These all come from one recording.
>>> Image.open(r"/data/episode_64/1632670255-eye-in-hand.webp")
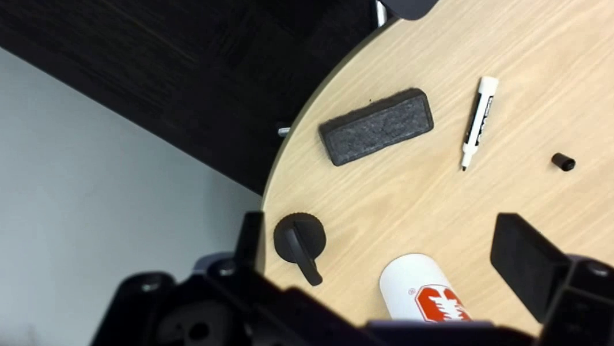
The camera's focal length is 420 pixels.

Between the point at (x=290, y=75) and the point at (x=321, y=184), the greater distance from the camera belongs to the point at (x=290, y=75).
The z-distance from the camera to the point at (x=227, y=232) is 97.6 cm.
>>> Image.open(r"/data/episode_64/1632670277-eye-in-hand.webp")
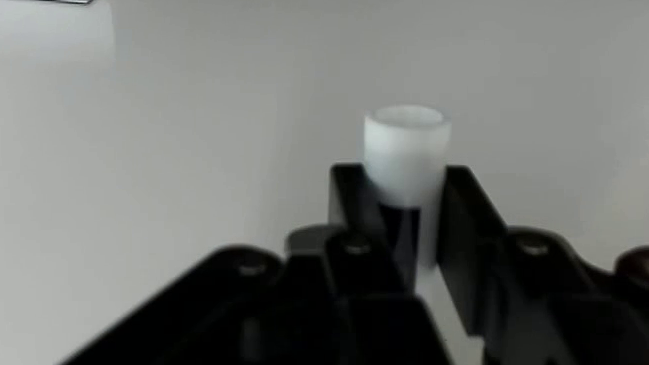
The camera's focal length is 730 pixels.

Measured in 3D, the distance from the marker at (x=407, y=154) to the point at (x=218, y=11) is 34.3 cm.
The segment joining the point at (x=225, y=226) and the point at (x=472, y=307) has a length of 17.3 cm.
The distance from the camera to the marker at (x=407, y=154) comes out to 16.1 cm.
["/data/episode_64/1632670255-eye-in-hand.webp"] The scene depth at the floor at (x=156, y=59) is 117.9 cm.
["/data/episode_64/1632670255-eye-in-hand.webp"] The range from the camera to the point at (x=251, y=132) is 129.7 cm.
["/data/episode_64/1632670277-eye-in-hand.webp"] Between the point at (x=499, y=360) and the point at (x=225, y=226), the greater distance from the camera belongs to the point at (x=225, y=226).
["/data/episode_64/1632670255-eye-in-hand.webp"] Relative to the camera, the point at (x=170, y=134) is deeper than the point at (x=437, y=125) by 70.6 cm.
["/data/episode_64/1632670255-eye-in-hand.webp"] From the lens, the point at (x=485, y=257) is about 61.3 cm away.
